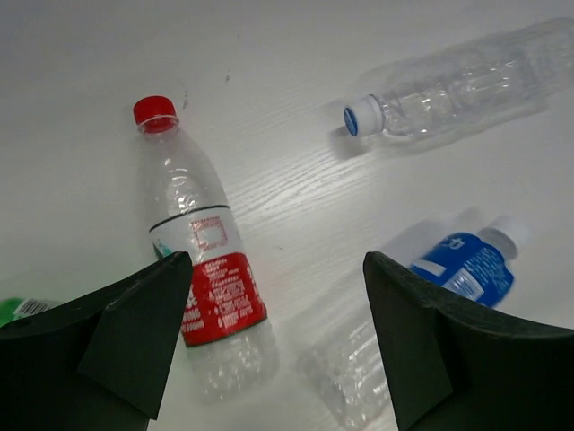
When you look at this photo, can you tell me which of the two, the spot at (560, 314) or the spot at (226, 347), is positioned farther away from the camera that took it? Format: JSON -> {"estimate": "spot at (560, 314)"}
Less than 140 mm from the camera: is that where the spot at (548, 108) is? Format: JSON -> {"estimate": false}
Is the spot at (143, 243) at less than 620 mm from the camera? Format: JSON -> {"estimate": true}
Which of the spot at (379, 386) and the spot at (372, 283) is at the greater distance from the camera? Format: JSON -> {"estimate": "spot at (379, 386)"}
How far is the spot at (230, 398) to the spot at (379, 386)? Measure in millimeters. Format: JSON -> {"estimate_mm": 123}
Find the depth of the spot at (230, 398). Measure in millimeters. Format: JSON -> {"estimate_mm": 279}
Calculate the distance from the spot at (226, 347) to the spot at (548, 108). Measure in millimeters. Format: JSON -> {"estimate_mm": 378}
